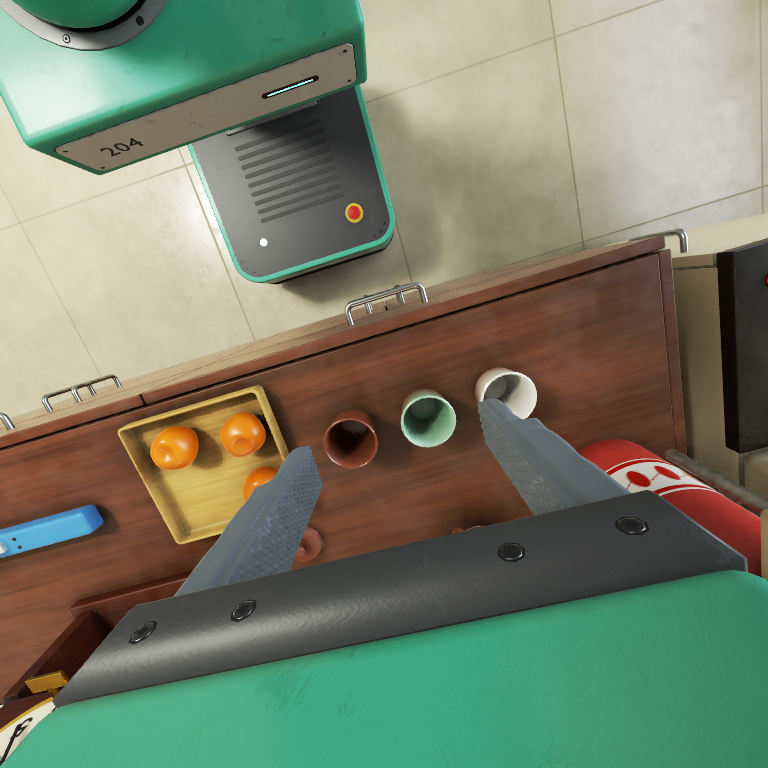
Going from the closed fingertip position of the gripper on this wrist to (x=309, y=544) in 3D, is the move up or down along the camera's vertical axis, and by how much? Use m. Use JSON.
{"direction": "down", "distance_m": 0.213}

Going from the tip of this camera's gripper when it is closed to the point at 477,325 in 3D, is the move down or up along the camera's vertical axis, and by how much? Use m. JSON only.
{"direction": "up", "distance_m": 0.108}

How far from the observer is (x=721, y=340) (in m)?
0.483

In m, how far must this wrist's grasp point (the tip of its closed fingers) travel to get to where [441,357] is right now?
0.301

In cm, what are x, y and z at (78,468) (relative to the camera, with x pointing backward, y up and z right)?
(-50.5, -12.2, -44.1)

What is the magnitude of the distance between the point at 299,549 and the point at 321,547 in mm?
35

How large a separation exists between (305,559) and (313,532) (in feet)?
0.167

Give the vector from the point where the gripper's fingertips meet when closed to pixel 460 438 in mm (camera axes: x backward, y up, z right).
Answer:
(-316, -46, 102)

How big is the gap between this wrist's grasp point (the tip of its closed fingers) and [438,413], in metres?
0.302

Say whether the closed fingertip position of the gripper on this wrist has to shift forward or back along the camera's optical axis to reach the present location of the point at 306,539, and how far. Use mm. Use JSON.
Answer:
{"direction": "forward", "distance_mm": 349}

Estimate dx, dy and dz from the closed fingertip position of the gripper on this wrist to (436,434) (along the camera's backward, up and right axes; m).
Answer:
(-0.271, -0.034, 0.061)

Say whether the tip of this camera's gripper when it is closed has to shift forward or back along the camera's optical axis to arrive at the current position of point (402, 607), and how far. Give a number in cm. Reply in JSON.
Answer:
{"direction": "back", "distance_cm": 12.6}

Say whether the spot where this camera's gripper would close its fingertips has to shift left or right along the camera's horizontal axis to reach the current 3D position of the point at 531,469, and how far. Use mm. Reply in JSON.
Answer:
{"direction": "right", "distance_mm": 39}

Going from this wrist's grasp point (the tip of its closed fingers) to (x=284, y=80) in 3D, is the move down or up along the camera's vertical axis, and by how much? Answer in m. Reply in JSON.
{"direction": "up", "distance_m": 0.290}

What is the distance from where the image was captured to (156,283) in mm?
1222

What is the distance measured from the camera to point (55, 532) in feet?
1.628

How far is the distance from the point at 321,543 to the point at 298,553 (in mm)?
36

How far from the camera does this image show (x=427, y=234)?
3.904ft

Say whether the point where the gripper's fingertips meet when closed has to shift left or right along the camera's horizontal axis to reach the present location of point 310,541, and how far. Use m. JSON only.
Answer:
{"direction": "left", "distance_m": 0.119}

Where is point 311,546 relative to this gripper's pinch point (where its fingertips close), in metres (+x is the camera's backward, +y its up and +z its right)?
(-0.352, -0.217, -0.118)
